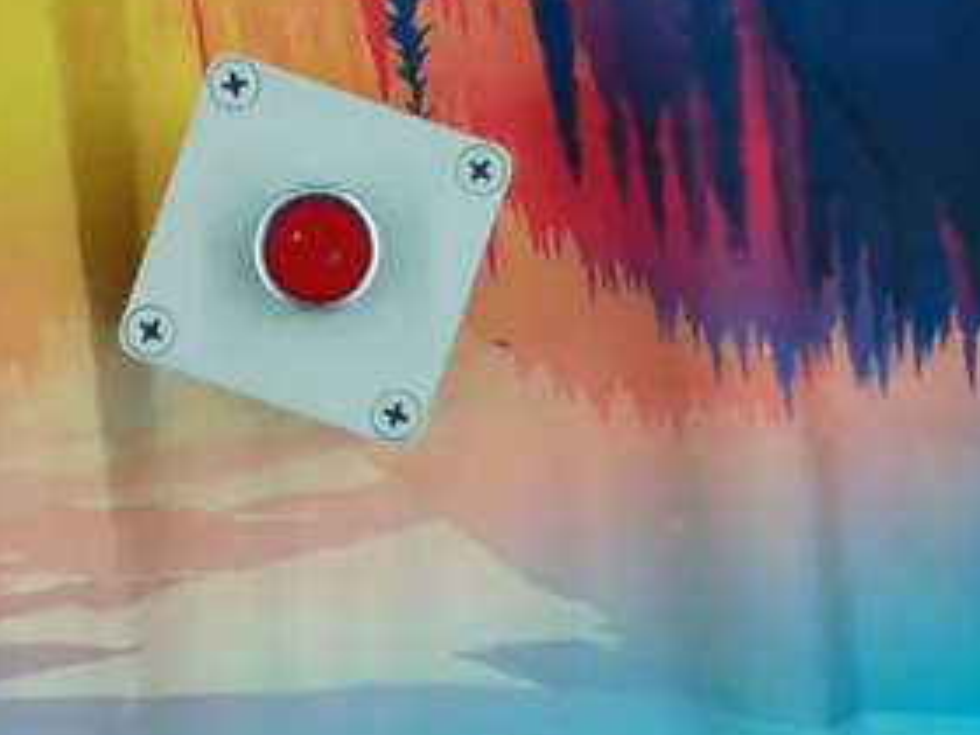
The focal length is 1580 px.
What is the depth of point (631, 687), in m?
0.44
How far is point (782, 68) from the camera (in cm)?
44.1
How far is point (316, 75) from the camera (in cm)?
44.2
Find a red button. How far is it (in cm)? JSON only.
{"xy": [320, 250], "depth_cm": 34.9}
